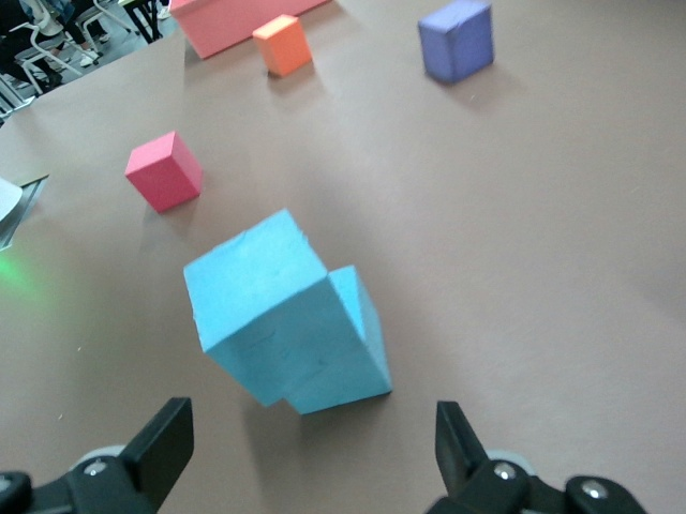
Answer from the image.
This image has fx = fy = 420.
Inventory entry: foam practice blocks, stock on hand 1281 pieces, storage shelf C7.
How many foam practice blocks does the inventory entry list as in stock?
1281 pieces
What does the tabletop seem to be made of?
It seems to be a smooth laminate or similar hard, slightly shiny material.
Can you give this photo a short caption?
Gripper above colourful blocks on a table
Which is nearer to us in this shot, the spot at (406, 284) or the spot at pixel (230, 18)?
spot at (406, 284)
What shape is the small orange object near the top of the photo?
It is shaped like a cube.
Which is more close to camera, the spot at (441, 21) or the spot at (56, 94)?
spot at (441, 21)
